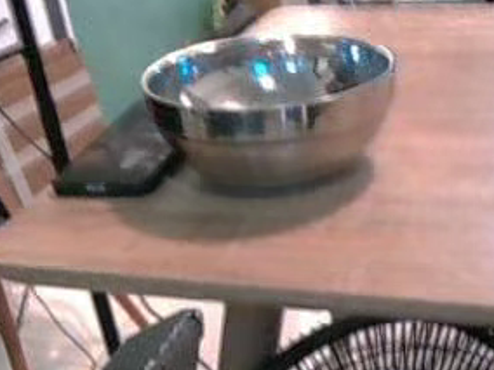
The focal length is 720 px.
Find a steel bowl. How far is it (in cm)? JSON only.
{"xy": [242, 122], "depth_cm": 40.5}
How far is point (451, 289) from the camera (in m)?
0.356
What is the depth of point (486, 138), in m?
0.523
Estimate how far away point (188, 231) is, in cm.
41.9
